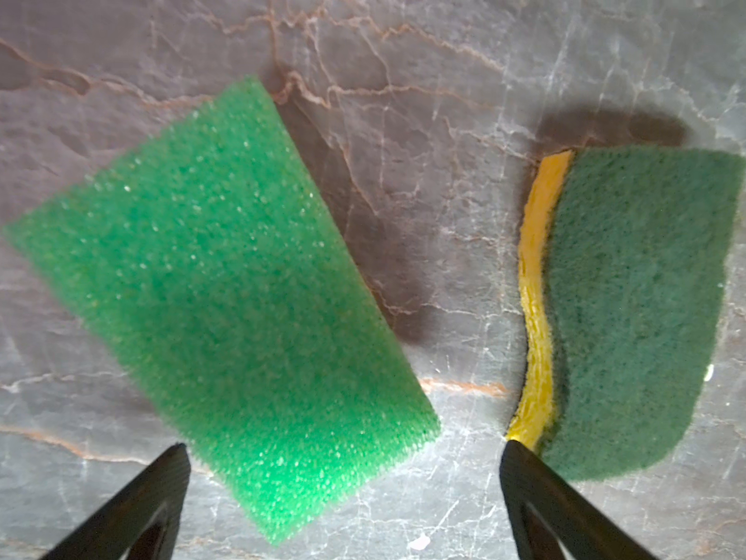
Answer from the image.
Question: Please say if the dark green sponge at 628,313 is on the left or right of the tool. Answer in a sentence.
Answer: The lateral correction needed for the dark green sponge at 628,313 is to the right.

Question: how far forward must the claw go to be level with the dark green sponge at 628,313
Answer in a sentence.
Answer: Projected onto the approach axis, the distance from the fingertips to the dark green sponge at 628,313 comes to 2.7 cm.

Question: Measure the sideways offset of the bright green sponge at 219,302 from the jaws. Answer in a sentence.
Answer: The lateral move that lines the hand up with the bright green sponge at 219,302 is 3.4 cm left.

Question: Forward gap along the tool axis between gripper tips and the bright green sponge at 219,302? Answer in a sentence.
Answer: Depth-wise, along the approach, the bright green sponge at 219,302 lies in front of the fingers by 1.1 cm.

Question: how far is the dark green sponge at 628,313 off the gripper line vertically in the hand cam
Answer in a sentence.
Answer: On the wrist cam picture, the dark green sponge at 628,313 is away from where the fingers aim, vertically, by 3.1 cm up.

